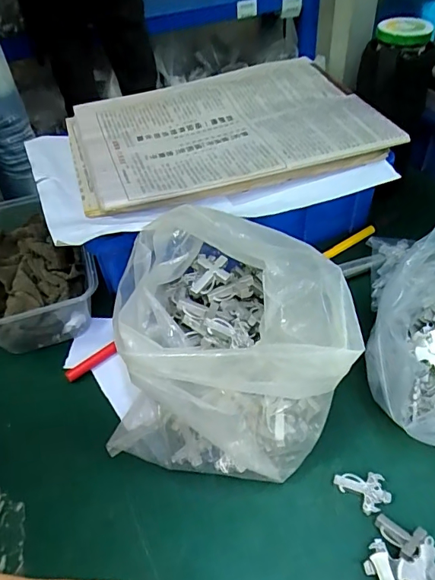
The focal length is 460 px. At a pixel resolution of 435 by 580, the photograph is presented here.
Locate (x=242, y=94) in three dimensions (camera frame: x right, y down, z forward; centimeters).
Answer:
(2.5, -19.3, 44.9)

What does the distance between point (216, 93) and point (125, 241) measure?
0.203 m

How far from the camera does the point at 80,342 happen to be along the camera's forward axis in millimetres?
390

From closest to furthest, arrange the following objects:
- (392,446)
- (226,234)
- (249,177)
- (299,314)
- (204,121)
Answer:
(299,314) < (226,234) < (392,446) < (249,177) < (204,121)

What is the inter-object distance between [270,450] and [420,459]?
0.104 m

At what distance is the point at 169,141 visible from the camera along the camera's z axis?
413mm

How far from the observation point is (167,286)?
0.313 meters

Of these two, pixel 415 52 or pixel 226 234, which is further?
pixel 415 52

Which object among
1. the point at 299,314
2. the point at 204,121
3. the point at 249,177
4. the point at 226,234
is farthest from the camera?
the point at 204,121

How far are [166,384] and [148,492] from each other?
0.081 metres

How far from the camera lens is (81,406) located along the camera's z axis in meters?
0.351

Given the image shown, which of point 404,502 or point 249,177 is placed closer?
point 404,502

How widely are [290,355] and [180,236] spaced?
112 millimetres

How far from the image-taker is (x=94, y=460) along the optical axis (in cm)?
32.0

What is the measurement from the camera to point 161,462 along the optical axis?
1.022 feet

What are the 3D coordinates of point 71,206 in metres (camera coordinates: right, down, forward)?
(-0.118, -0.067, 0.368)

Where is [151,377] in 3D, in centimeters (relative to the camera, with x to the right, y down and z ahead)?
(-3.9, 5.2, 27.3)

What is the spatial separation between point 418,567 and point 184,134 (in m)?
0.369

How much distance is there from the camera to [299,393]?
0.252 m

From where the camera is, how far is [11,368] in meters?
0.367

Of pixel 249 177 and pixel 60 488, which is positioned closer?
pixel 60 488

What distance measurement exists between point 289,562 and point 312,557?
0.014m

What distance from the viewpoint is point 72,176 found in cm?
39.9
